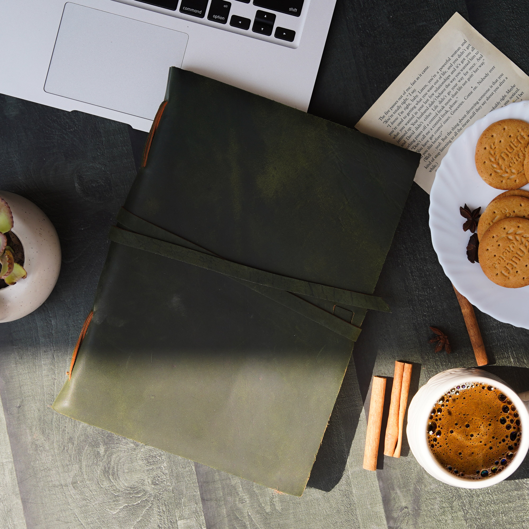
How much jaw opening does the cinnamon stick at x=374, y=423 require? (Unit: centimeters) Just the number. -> 1
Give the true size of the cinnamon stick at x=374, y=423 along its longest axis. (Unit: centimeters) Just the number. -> 8
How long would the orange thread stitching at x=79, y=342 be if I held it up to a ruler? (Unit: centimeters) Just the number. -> 6
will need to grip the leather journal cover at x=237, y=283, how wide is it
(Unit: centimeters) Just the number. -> 21
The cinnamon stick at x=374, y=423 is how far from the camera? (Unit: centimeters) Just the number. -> 50
